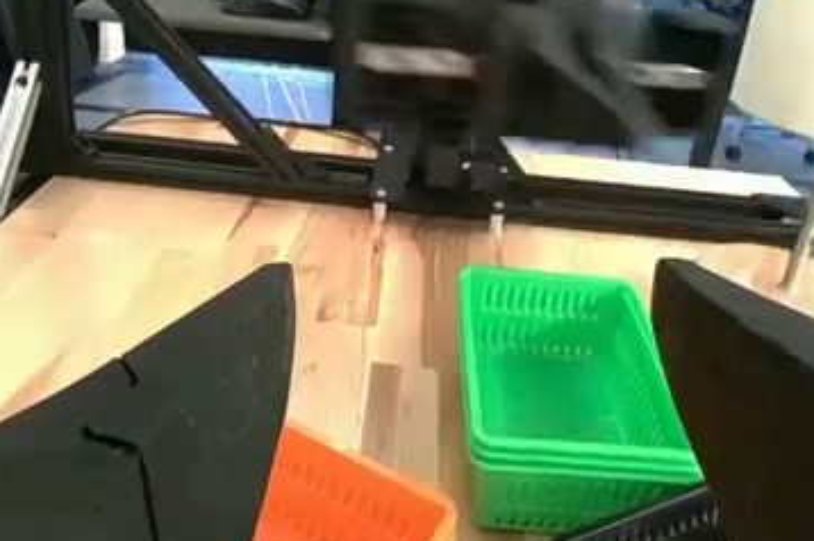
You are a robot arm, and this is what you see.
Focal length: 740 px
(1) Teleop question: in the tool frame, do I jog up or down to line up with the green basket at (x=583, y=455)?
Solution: For pointing at the green basket at (x=583, y=455), the required vertical shift in the gripper frame is down.
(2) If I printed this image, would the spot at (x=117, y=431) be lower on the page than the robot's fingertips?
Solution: Yes.
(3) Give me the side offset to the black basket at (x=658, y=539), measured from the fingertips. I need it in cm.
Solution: 9.5 cm to the right to line up with the black basket at (x=658, y=539).
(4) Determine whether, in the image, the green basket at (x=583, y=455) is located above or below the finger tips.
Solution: In the image, the green basket at (x=583, y=455) is below the finger tips.
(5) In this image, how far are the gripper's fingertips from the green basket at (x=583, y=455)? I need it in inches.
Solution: roughly 10.2 in
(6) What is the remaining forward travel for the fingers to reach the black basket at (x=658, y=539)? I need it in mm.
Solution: The black basket at (x=658, y=539): 145 mm.
